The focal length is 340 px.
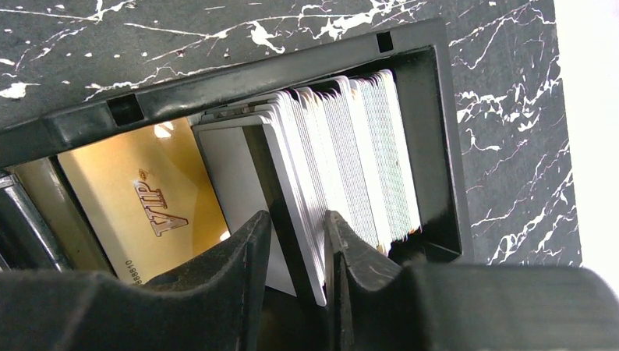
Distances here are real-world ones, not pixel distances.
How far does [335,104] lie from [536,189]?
0.30 metres

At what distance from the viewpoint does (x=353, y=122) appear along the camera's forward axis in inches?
5.88

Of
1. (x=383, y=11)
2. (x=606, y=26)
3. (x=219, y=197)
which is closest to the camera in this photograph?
(x=219, y=197)

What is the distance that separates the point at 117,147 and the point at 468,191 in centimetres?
26.1

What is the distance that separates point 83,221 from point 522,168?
35.2 centimetres

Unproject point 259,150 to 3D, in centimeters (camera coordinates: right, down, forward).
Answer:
(-1.9, -1.0, 12.9)

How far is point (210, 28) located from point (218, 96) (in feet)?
0.25

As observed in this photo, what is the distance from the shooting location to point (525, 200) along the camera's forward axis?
332mm

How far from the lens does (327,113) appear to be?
141mm

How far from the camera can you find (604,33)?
303 millimetres

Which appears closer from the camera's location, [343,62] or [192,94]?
[192,94]

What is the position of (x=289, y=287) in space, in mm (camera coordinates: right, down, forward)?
(-9, 52, 155)

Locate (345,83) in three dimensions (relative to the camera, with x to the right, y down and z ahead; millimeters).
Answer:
(16, -40, 145)

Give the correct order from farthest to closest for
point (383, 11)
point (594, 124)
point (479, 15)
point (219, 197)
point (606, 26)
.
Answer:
point (594, 124) → point (606, 26) → point (479, 15) → point (383, 11) → point (219, 197)

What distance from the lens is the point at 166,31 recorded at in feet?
0.52

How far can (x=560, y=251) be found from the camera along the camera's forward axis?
0.39 m

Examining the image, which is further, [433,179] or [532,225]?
[532,225]

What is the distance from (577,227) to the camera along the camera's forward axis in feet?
1.31

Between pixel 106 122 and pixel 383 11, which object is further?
pixel 383 11

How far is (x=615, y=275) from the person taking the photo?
406 millimetres

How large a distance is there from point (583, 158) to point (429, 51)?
0.34m

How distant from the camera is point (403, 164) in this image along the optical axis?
0.17 m

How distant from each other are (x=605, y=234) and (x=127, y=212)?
49.9cm
